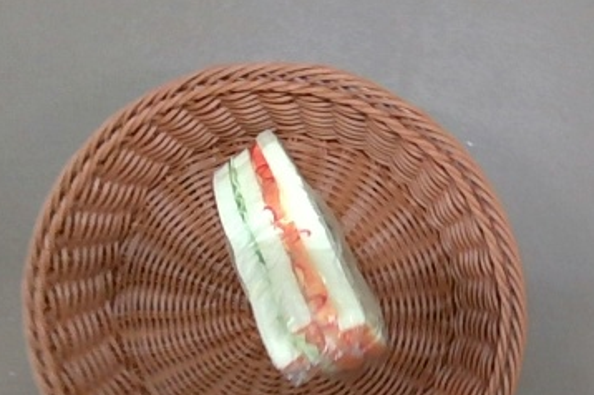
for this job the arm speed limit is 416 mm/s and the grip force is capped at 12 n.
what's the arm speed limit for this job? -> the arm speed limit is 416 mm/s.
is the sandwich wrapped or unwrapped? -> it's wrapped in clear film.
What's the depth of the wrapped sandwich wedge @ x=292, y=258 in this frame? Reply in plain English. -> Roughly 0.320 metres.
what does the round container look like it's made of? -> it looks like woven wicker or a wicker-style material.
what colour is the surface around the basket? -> it's a plain grey.
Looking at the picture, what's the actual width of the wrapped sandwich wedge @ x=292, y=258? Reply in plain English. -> The wrapped sandwich wedge @ x=292, y=258: about 0.055 metres.
